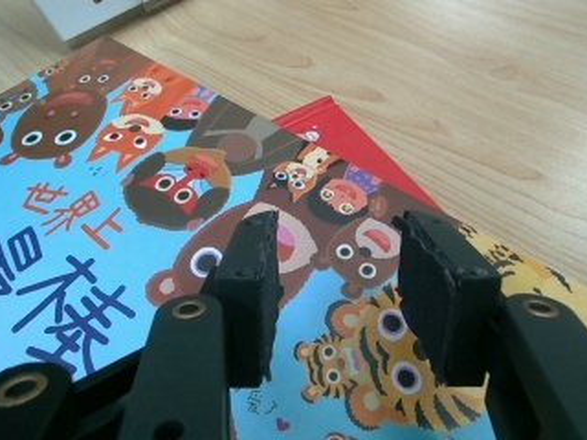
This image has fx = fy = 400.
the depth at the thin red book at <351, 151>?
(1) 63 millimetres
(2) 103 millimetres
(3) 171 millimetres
(3) 171 millimetres
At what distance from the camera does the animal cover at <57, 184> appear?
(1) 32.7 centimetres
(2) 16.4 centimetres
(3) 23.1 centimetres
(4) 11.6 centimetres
(2) 16.4 centimetres
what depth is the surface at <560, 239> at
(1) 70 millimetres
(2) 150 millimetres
(2) 150 millimetres
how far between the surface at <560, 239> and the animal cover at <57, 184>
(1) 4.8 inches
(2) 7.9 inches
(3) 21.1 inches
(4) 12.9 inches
(2) 7.9 inches
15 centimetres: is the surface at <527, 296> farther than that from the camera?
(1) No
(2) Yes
(1) No
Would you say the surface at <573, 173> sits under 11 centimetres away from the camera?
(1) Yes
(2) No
(2) No
